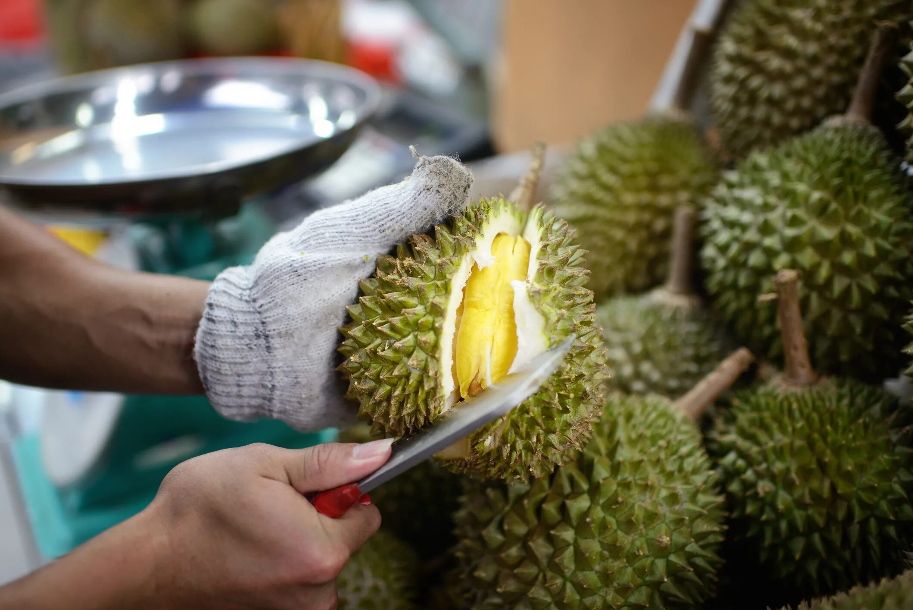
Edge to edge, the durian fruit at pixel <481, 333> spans 14.8 cm.
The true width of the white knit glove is 11.4 cm.
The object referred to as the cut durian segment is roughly 9.6 cm long.
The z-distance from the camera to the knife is 42.7 cm.
